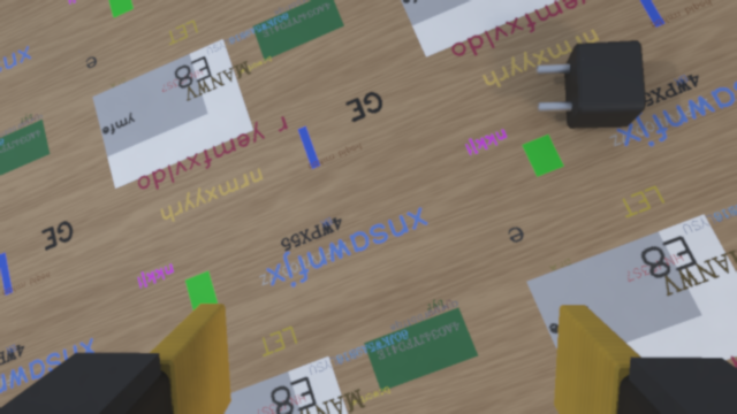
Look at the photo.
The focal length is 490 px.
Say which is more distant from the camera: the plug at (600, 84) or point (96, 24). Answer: Point (96, 24) is farther.
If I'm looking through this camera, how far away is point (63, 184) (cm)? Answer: 28.2cm or so.
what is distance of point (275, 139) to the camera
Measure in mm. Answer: Close to 266mm.
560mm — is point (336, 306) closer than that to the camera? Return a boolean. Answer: true
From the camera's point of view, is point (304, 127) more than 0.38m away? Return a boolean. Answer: false
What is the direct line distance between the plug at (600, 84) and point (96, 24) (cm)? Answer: Around 28.7cm.
